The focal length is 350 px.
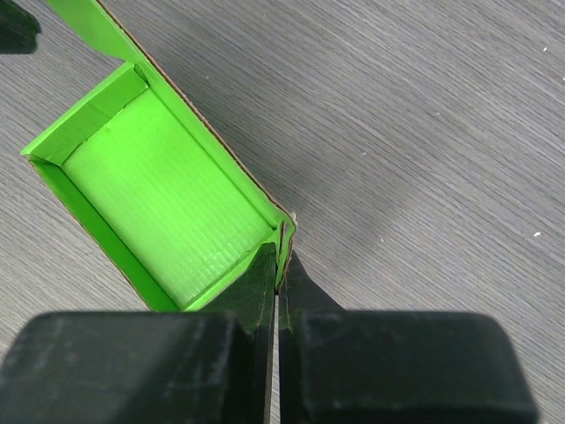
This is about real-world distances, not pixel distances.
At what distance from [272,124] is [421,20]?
10.7 centimetres

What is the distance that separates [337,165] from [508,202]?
10.3 centimetres

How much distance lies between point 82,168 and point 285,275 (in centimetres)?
16.7

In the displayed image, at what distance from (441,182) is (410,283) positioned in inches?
2.52

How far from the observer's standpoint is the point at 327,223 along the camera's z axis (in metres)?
0.211

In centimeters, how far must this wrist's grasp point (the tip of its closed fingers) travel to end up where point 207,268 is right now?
7.5

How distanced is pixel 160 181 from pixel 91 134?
51 mm

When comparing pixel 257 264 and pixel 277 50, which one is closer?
pixel 257 264

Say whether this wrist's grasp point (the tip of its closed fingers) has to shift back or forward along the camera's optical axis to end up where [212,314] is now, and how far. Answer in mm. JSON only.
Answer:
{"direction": "back", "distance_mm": 115}

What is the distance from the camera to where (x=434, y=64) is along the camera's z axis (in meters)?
0.202

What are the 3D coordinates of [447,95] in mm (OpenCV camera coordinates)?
(96, -68, 203)

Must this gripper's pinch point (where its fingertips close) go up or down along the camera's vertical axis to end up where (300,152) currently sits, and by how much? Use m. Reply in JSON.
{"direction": "up", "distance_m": 0.054}

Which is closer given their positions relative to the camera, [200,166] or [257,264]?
[257,264]

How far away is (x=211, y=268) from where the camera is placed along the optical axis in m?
0.209

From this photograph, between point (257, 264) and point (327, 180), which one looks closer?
point (257, 264)

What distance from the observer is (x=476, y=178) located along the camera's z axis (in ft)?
0.669

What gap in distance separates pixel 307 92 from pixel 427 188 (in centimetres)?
9.2

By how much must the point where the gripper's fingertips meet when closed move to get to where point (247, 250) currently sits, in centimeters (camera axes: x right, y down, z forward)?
(-1.9, 0.5, 6.0)

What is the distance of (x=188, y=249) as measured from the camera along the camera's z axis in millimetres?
208

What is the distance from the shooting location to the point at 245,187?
20.4 cm

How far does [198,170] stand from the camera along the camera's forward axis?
20.9cm

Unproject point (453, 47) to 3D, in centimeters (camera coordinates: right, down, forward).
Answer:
(10.0, -9.7, 20.1)

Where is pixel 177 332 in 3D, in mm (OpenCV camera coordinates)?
(-10, 12, 33)

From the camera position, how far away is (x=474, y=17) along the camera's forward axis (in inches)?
7.86

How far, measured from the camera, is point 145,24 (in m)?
0.212
